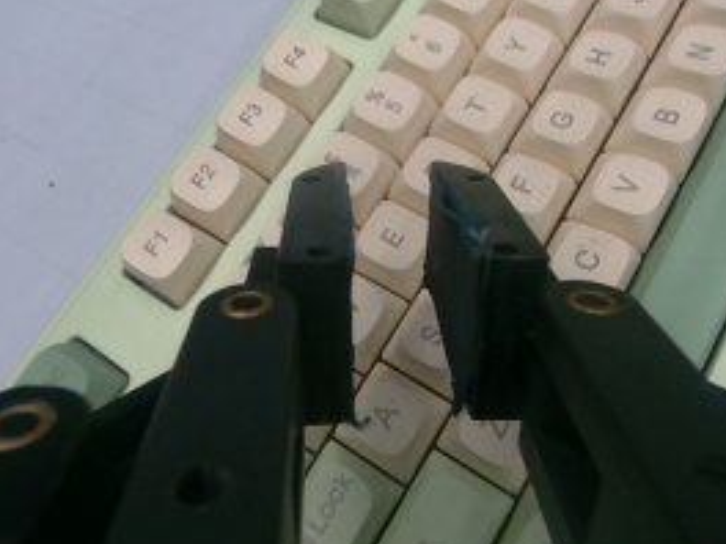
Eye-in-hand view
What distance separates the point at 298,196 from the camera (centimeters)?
Looks like 9.7 cm.
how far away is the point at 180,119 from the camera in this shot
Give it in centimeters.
About 20.0 cm.
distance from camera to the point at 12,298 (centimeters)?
Estimated at 18.8 cm.
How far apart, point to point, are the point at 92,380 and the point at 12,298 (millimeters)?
Approximately 81 mm.
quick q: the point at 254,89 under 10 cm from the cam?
No.
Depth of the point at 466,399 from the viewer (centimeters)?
That's 8.9 cm.
